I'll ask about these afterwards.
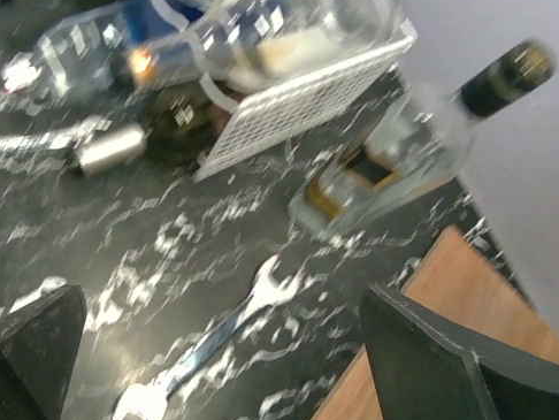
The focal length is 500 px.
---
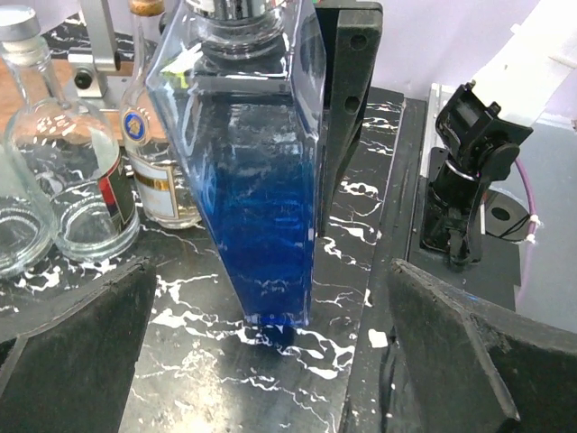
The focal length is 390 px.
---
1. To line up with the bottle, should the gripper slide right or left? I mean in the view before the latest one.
right
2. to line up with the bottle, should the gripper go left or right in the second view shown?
left
